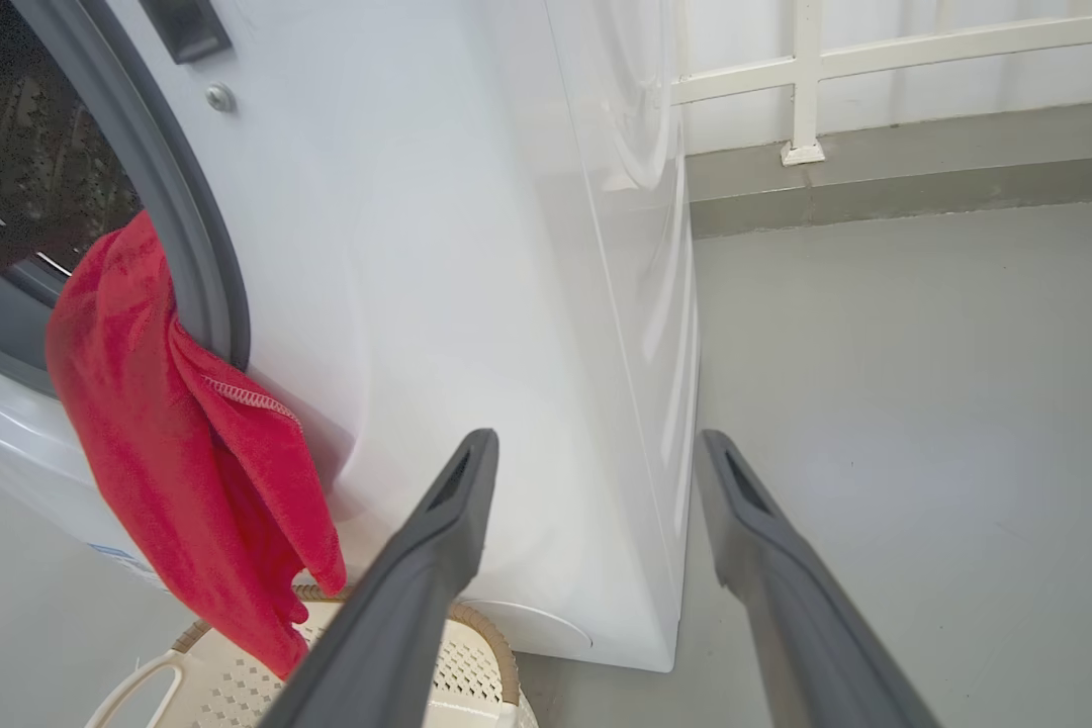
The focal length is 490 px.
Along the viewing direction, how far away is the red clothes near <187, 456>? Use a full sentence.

Measured from the camera, the red clothes near <187, 456> is 24.5 cm away.

